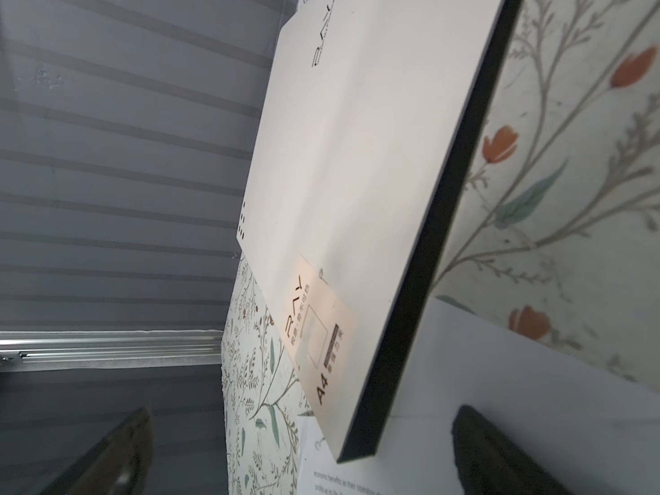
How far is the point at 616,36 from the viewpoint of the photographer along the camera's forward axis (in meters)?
0.079

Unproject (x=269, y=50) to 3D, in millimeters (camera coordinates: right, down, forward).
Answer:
(-74, -222, 363)

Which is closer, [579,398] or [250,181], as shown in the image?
[579,398]

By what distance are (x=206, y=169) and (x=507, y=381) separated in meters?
0.421

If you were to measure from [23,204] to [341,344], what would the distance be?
0.467 meters

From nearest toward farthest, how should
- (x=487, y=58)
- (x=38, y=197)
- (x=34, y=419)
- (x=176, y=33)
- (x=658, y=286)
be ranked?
(x=658, y=286) < (x=487, y=58) < (x=176, y=33) < (x=38, y=197) < (x=34, y=419)

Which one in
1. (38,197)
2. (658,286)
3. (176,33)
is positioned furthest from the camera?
(38,197)

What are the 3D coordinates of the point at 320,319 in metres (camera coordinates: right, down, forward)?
(-0.006, 0.037, 0.164)

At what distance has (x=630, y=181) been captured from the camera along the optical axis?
0.241ft

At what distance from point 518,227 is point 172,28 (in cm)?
38.6

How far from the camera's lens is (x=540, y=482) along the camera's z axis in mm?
69

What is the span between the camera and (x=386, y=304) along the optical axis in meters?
0.122

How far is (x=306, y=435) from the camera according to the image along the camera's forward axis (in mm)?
204

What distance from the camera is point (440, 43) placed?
11.9 cm

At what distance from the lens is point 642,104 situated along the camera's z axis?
73mm

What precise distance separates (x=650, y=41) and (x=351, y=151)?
10.6 cm

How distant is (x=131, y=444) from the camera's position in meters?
0.077

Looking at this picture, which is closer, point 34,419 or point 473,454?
point 473,454

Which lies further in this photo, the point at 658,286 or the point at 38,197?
the point at 38,197

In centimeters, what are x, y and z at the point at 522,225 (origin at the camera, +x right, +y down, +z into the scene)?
(5.4, -0.6, 9.2)

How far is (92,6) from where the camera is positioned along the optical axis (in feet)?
0.931

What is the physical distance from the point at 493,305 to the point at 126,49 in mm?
410

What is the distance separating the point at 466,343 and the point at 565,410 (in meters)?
0.029
